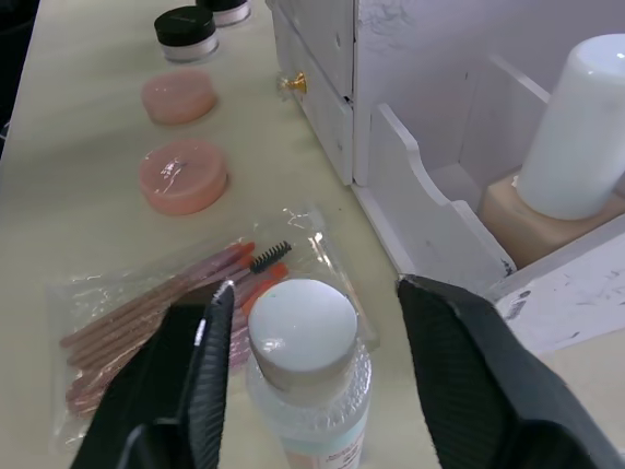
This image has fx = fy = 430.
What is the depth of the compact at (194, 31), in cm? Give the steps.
True span: about 4.7 cm
Endpoints: (159, 41), (214, 27)
Apparent span = sqrt((214 - 159)^2 + (41 - 27)^2) = 57 px
Distance = focal length * true span / apparent span = 430 * 4.7 / 57 = 35.5 cm
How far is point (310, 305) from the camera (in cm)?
9.4
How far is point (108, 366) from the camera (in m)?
0.188
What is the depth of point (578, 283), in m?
0.131
